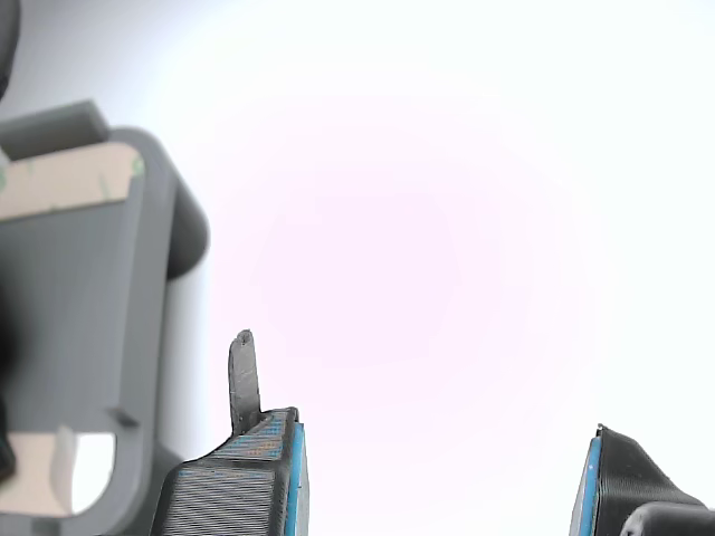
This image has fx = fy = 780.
### For the log: distance between the spot at [66, 477] and the spot at [597, 350]? (in inches) A rough figure will do.
8

### Depth reading at the spot at [66, 477]? (in inches) A rough figure will do.
10

### What distance is the spot at [560, 75] from the camera at? (in inches) A rough figure will do.
14

### Where along the depth axis is the spot at [240, 246], counting from the camera? (in inches) A rough figure will do.
13

### The spot at [641, 371] vs the spot at [661, 125], which is nearer the lens?
spot at [641, 371]

### Give me the range from the camera to the spot at [526, 236]. (in inches) A rough figure will do.
12

### If I drew a straight line from the spot at [641, 371] to the spot at [661, 125], how long would it be? (in inches) A rough figure will do.
5

